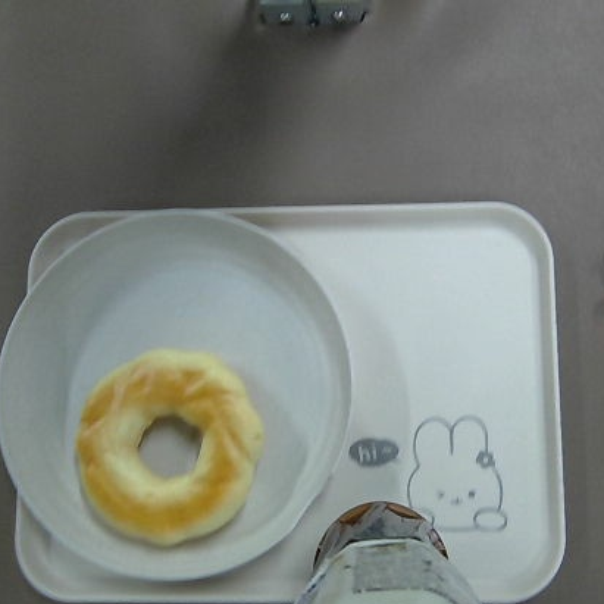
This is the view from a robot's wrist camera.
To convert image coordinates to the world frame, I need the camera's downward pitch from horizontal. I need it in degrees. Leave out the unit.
78
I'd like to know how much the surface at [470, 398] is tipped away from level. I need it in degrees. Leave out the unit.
0
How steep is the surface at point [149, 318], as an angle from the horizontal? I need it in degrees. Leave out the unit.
2
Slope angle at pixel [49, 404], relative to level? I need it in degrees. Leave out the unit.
35
